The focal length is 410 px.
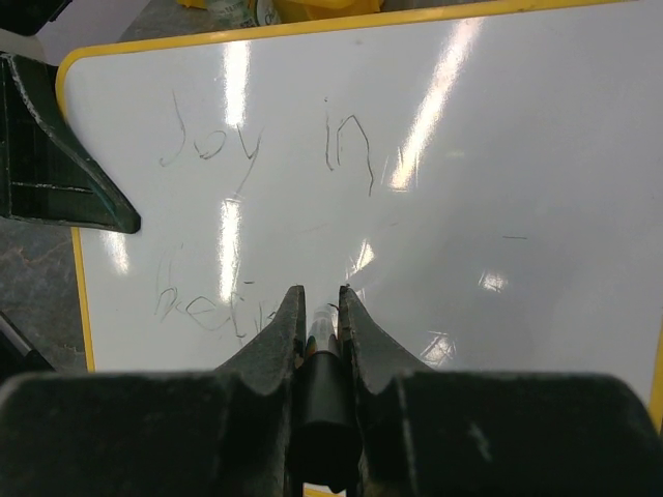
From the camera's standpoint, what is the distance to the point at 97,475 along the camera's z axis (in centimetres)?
3.0

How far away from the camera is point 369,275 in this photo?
23.7 centimetres

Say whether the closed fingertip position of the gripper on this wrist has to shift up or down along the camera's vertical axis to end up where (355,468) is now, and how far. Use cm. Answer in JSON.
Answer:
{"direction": "down", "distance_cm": 2.2}

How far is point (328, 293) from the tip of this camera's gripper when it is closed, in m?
0.092

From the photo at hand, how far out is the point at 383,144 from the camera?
0.733 ft

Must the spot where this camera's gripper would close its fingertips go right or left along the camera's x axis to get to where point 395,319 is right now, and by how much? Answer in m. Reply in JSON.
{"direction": "right", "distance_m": 0.041}

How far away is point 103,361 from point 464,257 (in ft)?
0.867

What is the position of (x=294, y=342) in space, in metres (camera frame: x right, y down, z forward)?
(-0.008, 0.022, 0.097)

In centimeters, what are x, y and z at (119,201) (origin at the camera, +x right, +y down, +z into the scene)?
(-13.5, -3.1, 25.9)

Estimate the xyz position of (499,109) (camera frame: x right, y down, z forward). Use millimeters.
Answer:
(87, -72, 206)

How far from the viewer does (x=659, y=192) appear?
193 mm

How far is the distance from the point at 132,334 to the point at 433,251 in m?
0.215

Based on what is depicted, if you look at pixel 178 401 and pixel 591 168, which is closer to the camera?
pixel 178 401

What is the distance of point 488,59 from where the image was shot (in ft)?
0.667

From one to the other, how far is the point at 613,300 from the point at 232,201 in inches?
8.63

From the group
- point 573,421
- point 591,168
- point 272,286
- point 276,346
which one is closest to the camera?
point 573,421

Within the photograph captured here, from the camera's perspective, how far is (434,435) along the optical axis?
0.034 m

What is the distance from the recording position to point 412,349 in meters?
0.238

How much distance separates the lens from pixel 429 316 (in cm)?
23.2

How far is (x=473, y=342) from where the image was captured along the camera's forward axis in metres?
0.228

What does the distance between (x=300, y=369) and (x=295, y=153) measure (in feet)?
0.547

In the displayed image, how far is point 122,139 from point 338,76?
14.7 cm

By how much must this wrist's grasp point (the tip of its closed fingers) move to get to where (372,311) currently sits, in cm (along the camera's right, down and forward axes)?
(2.7, 1.8, 9.1)

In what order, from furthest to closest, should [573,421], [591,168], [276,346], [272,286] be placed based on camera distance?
[272,286] → [591,168] → [276,346] → [573,421]

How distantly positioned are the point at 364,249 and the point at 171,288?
13.5 centimetres

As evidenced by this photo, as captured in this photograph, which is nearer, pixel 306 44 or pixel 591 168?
pixel 591 168

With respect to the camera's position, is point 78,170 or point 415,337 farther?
point 78,170
